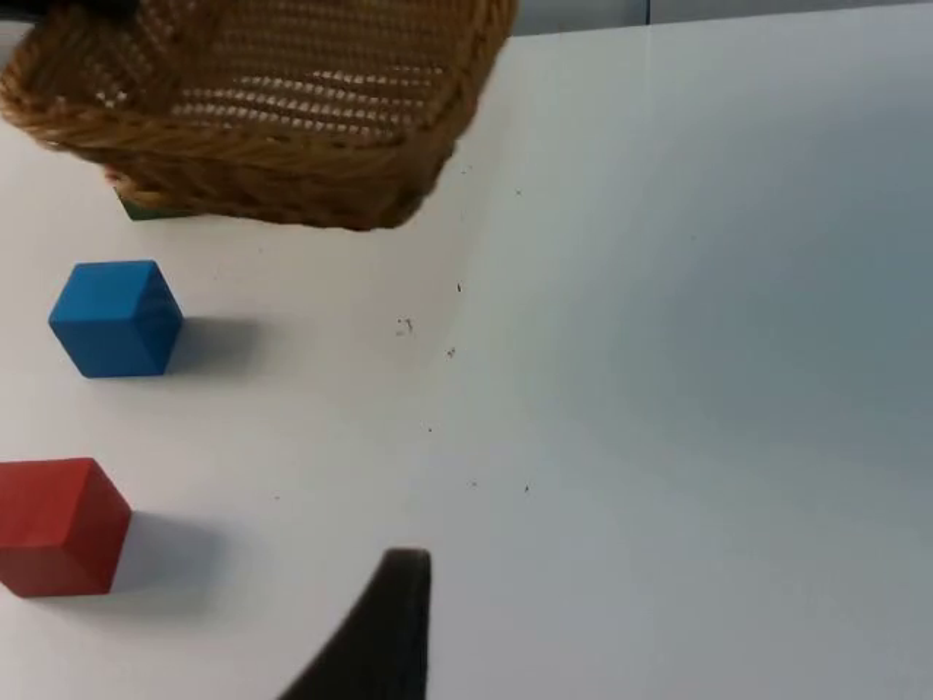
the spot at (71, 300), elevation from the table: 50 millimeters.
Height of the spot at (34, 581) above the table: 19 millimeters.
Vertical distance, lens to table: 389 millimeters.
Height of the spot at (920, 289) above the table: 0 millimeters.
